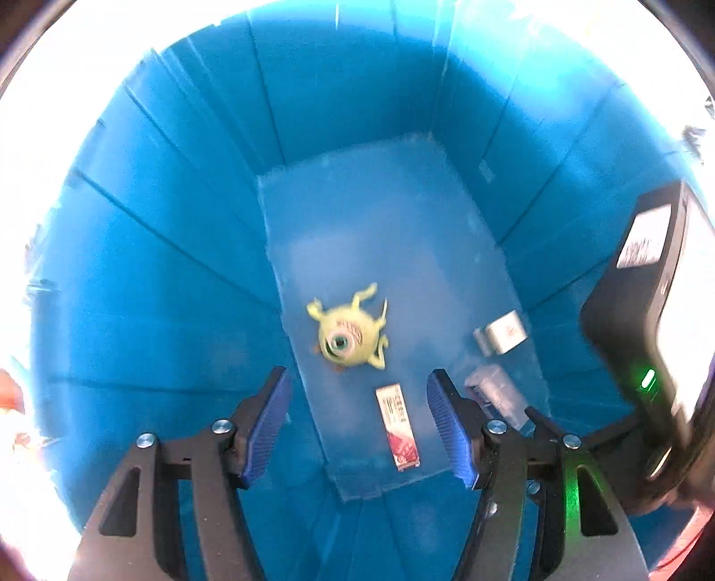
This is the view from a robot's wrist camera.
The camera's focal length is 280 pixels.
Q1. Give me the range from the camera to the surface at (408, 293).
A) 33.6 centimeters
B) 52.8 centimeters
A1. A) 33.6 centimeters

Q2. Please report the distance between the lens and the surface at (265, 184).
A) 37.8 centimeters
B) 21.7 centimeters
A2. A) 37.8 centimeters

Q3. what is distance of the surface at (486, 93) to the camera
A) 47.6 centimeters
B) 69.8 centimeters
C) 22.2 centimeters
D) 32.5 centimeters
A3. C) 22.2 centimeters

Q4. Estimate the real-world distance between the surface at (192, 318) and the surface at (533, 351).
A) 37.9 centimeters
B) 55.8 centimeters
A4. A) 37.9 centimeters

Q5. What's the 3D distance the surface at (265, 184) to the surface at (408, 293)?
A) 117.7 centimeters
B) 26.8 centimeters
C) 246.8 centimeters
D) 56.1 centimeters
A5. B) 26.8 centimeters

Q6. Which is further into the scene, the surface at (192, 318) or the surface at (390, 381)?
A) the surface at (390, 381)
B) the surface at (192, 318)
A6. A) the surface at (390, 381)

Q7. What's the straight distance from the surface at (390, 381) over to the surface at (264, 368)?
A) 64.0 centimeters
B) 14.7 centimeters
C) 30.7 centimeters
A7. B) 14.7 centimeters

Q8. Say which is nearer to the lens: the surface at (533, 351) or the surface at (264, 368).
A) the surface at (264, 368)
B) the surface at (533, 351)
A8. A) the surface at (264, 368)

